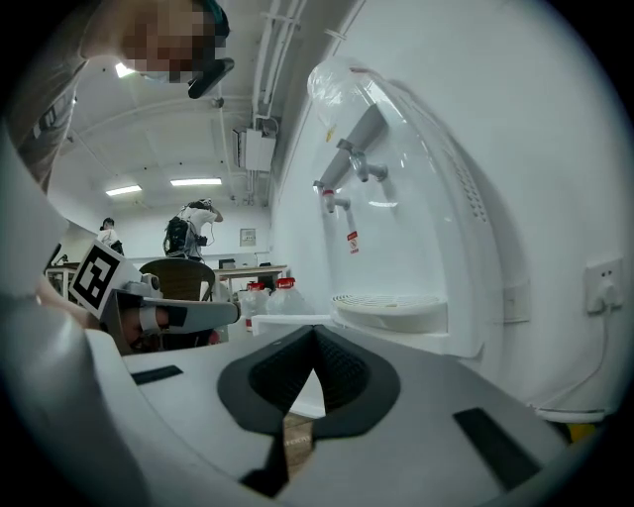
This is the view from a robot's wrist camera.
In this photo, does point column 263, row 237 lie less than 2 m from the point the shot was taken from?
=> No.
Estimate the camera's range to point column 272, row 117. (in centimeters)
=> 211.8 cm.
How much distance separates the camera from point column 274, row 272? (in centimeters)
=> 219.9 cm.
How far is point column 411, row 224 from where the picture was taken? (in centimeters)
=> 17.9 cm.
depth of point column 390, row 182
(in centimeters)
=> 20.6 cm.
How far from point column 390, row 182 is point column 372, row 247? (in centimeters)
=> 11.1 cm.
